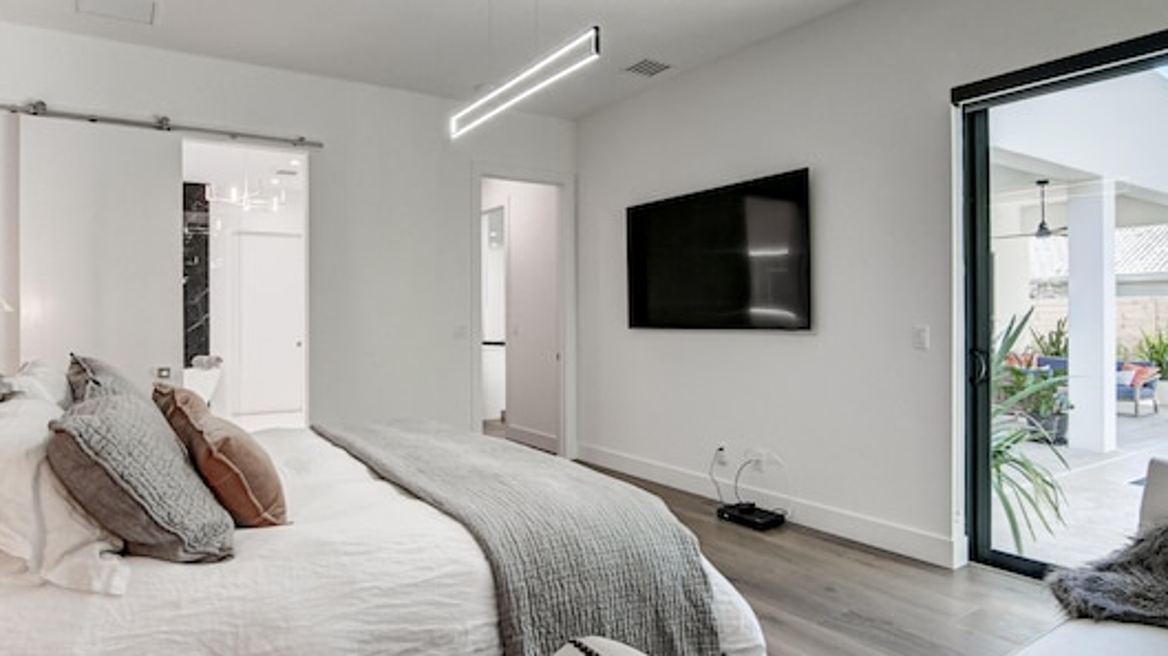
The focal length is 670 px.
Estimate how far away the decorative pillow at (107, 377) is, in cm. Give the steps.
Opposite edges: (70, 398), (144, 392)
Physical size ≈ 25.6 cm
Apparent size = √((144 - 70)² + (398 - 392)²) = 74 px
Distance = focal length · physical size / apparent size = 670 · 25.6 / 74 = 231.8 cm
